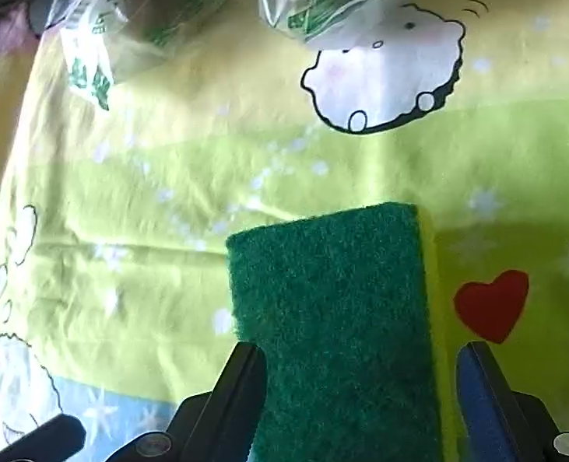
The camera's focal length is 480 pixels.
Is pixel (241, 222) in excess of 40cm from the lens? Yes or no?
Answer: No.
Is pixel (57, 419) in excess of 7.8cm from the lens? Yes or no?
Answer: Yes.
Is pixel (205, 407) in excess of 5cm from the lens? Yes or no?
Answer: Yes.
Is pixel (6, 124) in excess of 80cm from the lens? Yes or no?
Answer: No.
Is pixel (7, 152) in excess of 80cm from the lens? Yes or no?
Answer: No.
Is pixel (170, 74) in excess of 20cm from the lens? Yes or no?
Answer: Yes.
